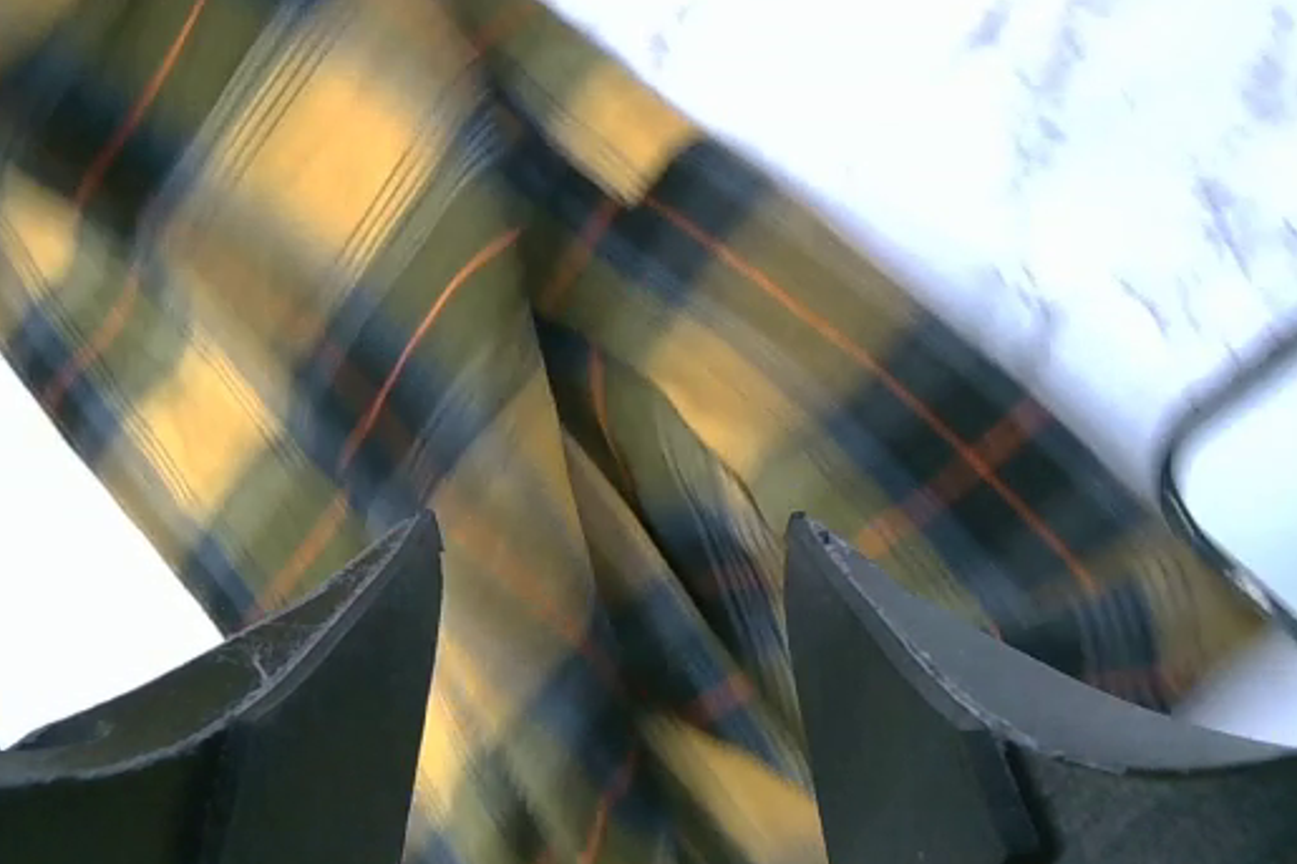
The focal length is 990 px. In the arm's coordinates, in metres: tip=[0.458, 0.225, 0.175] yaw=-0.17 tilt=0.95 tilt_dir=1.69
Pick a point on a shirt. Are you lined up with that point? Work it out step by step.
Shirt: at (580, 384)
Spot straight below the gripper: (791, 499)
Error right in the image ≈ -0.069 m
Error up in the image ≈ 0.034 m
Image right, in the arm's axes = (cos(yaw), sin(yaw)) = (cos(-0.17), sin(-0.17)) = (0.986, -0.169)
Image up, in the arm's axes = (-sin(yaw), cos(yaw)) = (0.169, 0.986)
Move = error right · image right + error up · image up = -0.069 · (0.986, -0.169) + 0.034 · (0.169, 0.986) = (-0.062, 0.045) m
New position = tip + move = (0.458, 0.225) + (-0.062, 0.045) = (0.396, 0.270) m
Distance to move = √((-0.062)² + 0.045²) = 0.077 m
Lined up (within 0.02 m)? 0.077 ≥ 0.02, so no
